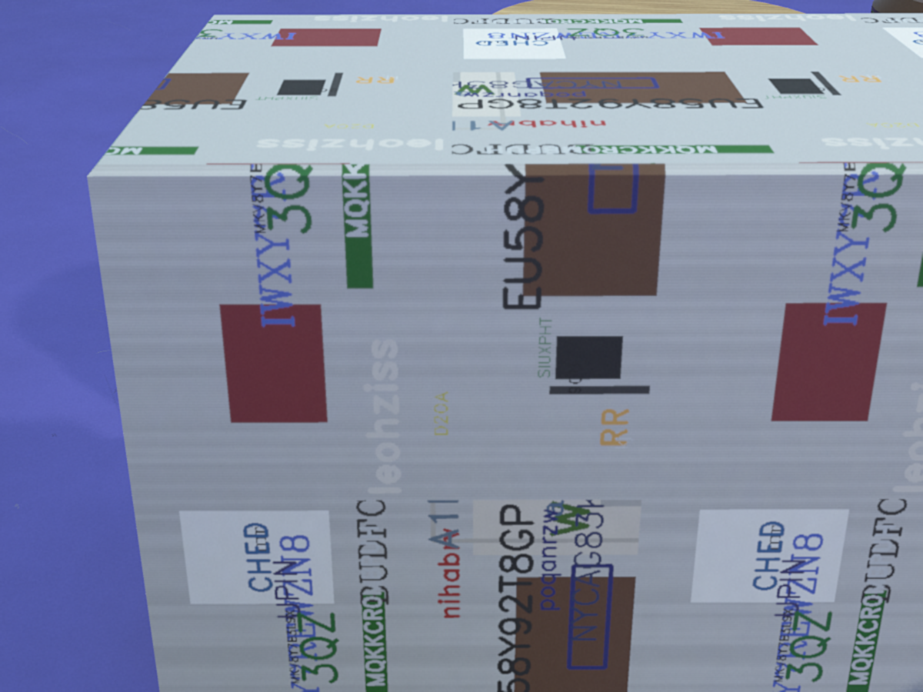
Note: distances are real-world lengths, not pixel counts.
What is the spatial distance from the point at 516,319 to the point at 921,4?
0.210 m

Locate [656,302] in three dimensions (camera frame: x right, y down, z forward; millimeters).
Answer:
(18, -4, 118)

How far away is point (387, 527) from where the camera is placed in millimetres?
130

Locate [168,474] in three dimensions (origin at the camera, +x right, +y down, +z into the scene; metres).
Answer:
(-0.029, 0.013, 0.127)

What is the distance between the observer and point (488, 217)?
0.114 m

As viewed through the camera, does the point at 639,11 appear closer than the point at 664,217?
No

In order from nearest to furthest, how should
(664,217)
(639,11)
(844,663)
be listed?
(664,217) → (844,663) → (639,11)

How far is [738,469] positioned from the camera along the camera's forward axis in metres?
0.127

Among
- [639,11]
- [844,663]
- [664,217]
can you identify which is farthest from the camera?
[639,11]

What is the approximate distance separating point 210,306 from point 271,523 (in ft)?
0.081

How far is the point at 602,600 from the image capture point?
0.134m

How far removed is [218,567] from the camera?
132 millimetres

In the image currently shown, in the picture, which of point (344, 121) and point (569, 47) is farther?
point (569, 47)

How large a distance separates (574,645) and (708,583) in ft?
0.052

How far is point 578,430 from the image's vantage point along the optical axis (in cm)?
12.4

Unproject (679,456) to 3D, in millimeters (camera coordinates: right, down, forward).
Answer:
(22, 11, 126)

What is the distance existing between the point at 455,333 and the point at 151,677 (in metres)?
0.195

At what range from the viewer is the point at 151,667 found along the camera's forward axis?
0.288 m

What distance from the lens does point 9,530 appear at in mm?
336

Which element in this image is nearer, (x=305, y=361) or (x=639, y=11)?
(x=305, y=361)

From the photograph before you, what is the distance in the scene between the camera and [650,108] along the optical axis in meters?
0.128

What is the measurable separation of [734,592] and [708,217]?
1.67 inches

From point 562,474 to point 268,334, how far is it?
32 millimetres
